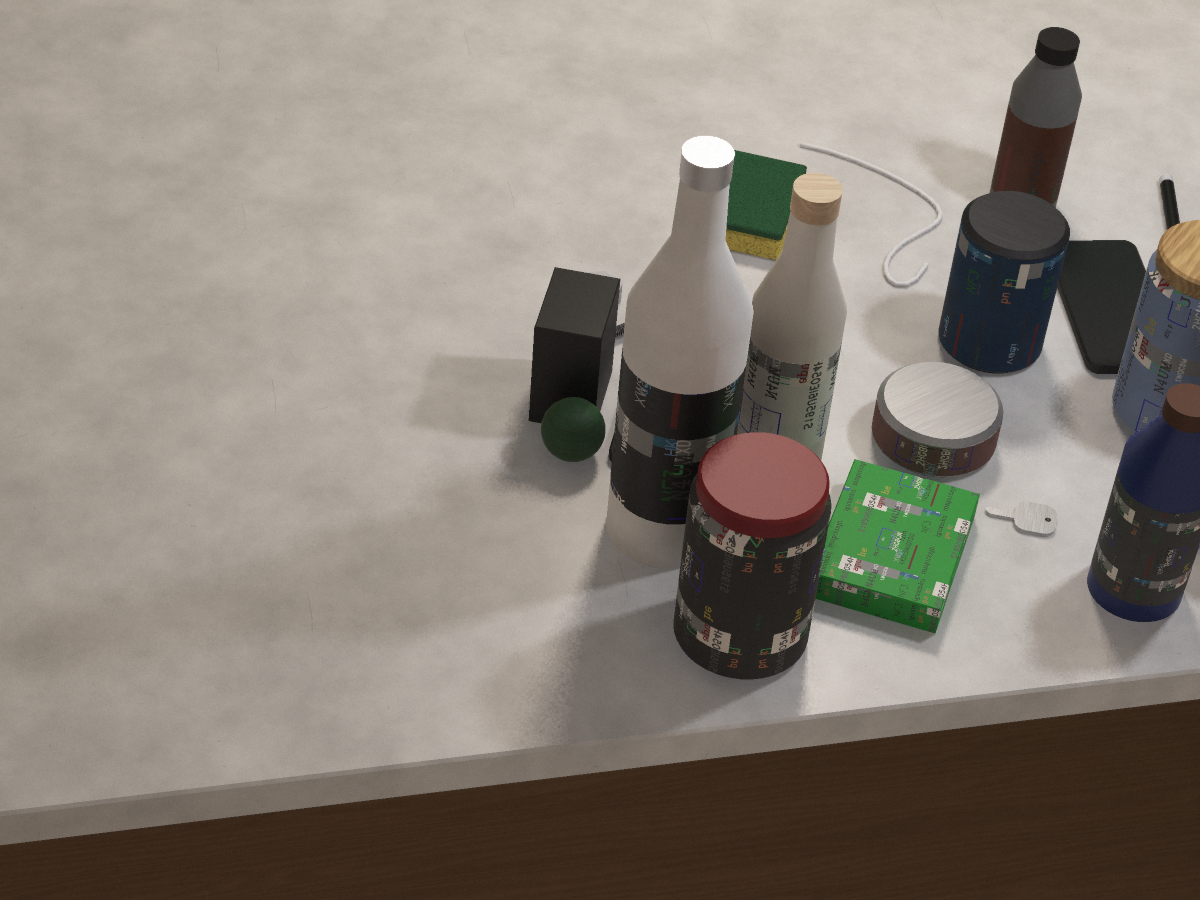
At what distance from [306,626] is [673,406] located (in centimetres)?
26.5

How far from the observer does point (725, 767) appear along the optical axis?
2356mm

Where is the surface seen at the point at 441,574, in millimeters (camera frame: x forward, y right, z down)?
(1582, -100, 79)

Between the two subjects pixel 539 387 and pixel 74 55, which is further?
pixel 74 55

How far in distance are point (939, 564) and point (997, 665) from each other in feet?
0.246

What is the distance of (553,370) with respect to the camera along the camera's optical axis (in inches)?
65.11

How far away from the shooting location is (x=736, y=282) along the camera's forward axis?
1.474 metres

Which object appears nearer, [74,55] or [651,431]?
[651,431]

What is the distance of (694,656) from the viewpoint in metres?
1.531

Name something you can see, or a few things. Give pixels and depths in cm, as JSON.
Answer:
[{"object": "can", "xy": [937, 419], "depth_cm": 166.5}, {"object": "jar", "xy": [752, 555], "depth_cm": 145.2}]

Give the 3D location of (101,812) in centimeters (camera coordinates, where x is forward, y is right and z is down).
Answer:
(144.1, -28.6, 20.8)

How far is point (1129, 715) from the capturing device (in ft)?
7.991

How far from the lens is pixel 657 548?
1.586 metres

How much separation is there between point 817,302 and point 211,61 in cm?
64.2

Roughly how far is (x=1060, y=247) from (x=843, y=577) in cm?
29.3

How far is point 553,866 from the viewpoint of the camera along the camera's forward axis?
7.414 ft

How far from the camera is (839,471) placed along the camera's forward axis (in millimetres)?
1674
